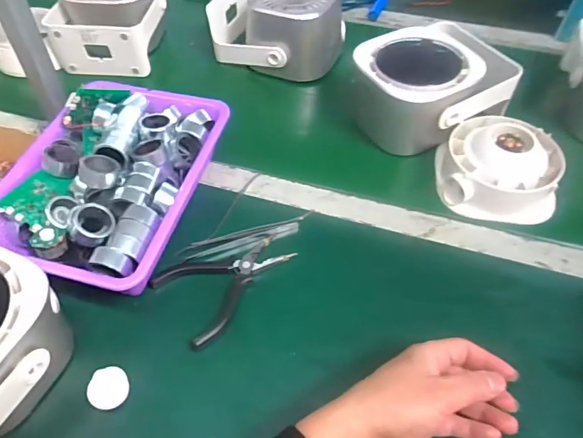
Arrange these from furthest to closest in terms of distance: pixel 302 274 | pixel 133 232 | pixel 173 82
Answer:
pixel 173 82 > pixel 302 274 > pixel 133 232

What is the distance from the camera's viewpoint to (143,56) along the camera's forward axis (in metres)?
0.716

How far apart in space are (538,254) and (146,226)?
43.3 cm

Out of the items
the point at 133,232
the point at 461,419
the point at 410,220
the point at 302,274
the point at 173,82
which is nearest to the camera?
the point at 461,419

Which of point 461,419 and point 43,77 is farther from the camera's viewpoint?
point 43,77

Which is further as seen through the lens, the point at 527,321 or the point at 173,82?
the point at 173,82

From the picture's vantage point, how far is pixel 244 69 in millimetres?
791

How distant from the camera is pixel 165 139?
53.8 cm

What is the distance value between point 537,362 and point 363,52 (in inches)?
16.67

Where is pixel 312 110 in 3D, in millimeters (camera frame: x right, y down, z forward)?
(34, -183, 795)

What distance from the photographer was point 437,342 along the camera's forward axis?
1.329 ft

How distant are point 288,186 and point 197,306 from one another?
19.8 cm

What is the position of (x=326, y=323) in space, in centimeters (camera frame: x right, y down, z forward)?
(3.5, 10.6, 47.1)

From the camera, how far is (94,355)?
17.71 inches

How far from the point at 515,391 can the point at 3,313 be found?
1.417ft

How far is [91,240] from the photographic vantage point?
455 millimetres

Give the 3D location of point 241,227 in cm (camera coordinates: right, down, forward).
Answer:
(-5.9, 1.0, 53.9)

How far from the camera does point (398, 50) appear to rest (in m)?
0.634

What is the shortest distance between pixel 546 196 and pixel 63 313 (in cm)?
55.3

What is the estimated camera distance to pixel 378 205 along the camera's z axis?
1.912 feet

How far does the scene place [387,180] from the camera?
0.711 meters

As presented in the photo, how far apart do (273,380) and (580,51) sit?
2.005 ft

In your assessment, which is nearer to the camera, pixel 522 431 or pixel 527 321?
pixel 522 431
